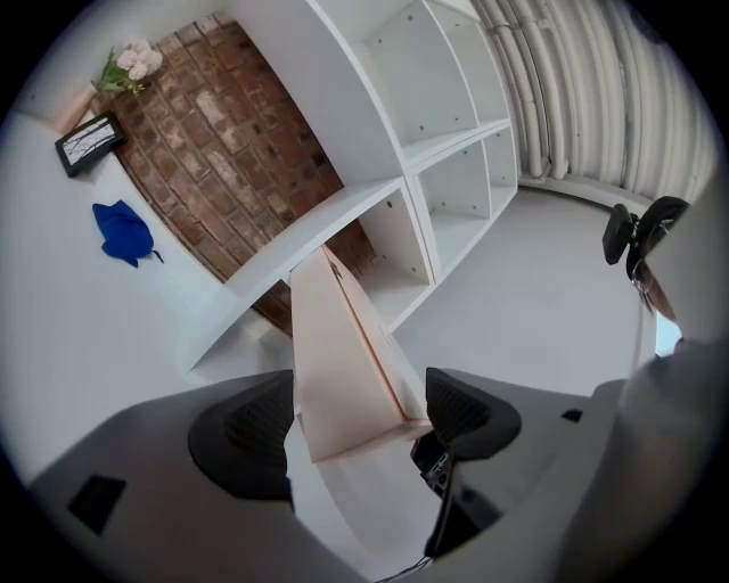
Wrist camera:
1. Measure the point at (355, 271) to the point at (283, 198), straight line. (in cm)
~35.8 cm.
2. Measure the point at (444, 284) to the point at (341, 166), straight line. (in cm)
~69.4 cm.
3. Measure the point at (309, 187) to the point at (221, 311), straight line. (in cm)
~40.9 cm.
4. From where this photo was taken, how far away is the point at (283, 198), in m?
~0.426 m.
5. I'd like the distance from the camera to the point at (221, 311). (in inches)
~9.2 in.
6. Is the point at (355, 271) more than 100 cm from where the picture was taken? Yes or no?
No.
